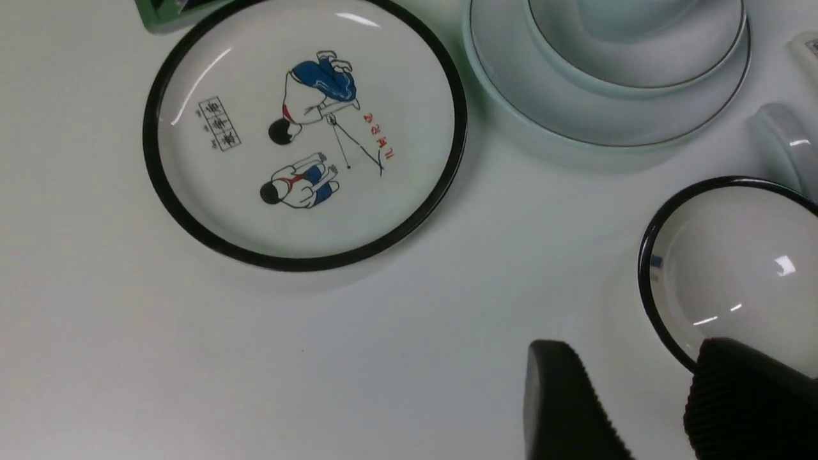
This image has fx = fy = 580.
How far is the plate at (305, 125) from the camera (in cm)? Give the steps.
Real size ≈ 18.8 cm
Edge pixels: (143, 135), (464, 135)
Apparent size = 464 - 143 = 321 px
Distance = focal length * real size / apparent size = 580 * 18.8 / 321 = 34.0 cm
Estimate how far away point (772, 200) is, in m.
0.302
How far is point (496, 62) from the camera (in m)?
0.366
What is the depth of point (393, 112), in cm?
36.2
